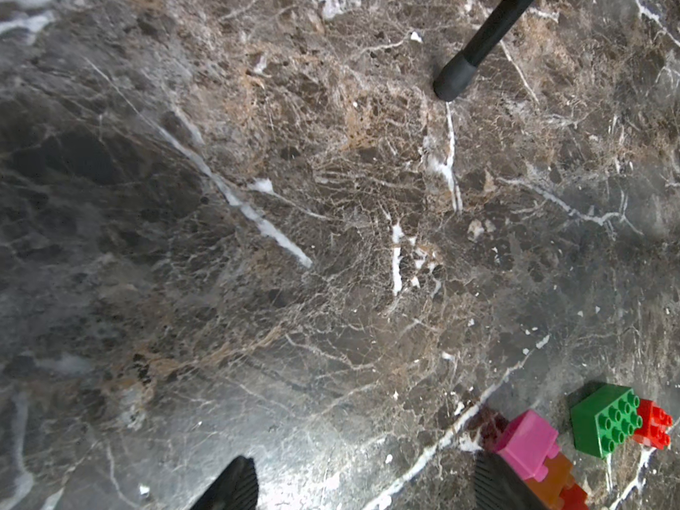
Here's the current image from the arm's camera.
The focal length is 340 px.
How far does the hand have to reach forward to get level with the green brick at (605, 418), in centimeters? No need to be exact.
12 centimeters

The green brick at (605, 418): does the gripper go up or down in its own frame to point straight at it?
down

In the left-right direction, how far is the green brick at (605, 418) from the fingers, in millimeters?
right by 187 millimeters

